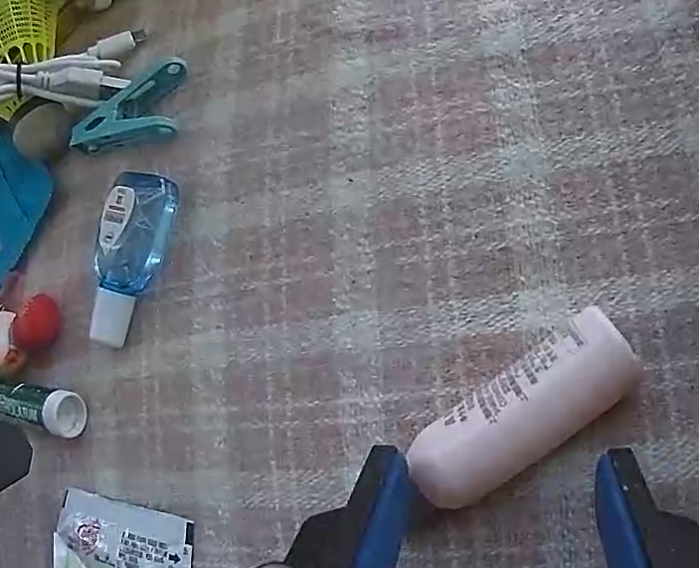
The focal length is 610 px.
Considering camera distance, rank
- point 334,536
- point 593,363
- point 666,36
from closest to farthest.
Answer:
point 334,536 → point 593,363 → point 666,36

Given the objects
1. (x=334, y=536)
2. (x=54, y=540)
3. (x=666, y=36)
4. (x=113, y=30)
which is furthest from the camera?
(x=113, y=30)

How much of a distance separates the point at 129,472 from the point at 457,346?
115 mm

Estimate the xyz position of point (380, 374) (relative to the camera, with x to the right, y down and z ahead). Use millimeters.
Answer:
(7, 23, 153)

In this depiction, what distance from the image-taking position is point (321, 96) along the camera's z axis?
0.183 meters

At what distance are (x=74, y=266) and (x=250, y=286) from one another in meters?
0.087

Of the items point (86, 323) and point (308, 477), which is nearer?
point (308, 477)

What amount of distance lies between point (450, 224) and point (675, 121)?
0.064 m

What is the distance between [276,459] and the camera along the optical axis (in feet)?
0.527

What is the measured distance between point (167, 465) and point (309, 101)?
0.118 m

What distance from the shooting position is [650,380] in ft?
0.408

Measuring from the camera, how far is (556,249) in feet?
0.463

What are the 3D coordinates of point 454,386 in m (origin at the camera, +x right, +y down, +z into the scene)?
(0.025, 0.025, 0.144)

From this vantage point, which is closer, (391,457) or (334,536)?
(334,536)

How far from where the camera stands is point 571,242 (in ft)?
0.459

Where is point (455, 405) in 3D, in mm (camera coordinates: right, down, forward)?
(25, 29, 143)

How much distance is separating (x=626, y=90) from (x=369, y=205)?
0.076m

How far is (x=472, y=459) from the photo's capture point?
12.1cm

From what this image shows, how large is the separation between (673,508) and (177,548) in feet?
0.453

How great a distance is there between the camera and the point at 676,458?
0.118 metres

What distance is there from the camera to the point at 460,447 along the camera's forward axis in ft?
0.401

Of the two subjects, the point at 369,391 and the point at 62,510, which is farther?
the point at 62,510

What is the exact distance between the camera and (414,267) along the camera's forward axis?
15.6cm
